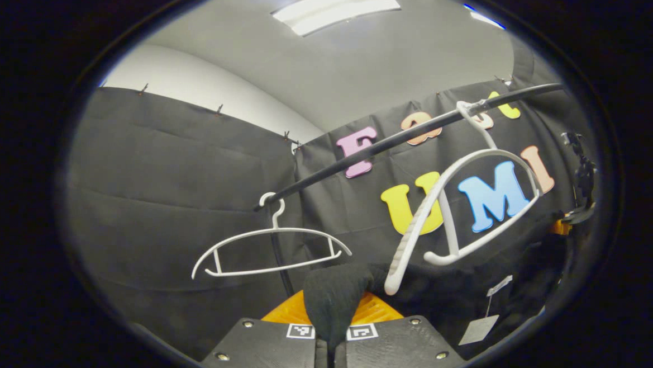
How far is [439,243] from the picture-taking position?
0.714 m

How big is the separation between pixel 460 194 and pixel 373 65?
218.4cm

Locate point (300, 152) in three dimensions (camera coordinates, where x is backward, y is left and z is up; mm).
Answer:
(-1551, 233, 318)

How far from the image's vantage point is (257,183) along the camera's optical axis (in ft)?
3.545

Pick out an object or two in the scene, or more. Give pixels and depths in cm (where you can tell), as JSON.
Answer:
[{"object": "black garment", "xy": [448, 281]}, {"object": "rail", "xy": [398, 140], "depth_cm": 26.7}]

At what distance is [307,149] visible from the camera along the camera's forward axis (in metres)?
1.509

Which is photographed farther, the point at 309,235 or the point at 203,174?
the point at 309,235

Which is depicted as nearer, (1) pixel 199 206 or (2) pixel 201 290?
(2) pixel 201 290

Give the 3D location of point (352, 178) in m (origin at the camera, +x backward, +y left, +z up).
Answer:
(-1.155, -0.171, 0.040)

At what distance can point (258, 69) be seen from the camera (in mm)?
1897

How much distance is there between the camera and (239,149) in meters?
1.102

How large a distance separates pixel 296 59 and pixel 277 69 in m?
0.330

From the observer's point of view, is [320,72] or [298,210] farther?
[320,72]

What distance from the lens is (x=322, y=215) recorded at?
3.835 feet

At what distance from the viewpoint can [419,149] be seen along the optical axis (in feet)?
3.163

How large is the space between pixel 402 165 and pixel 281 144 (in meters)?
1.030

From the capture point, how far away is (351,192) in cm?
112.3

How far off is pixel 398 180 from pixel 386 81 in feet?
6.734
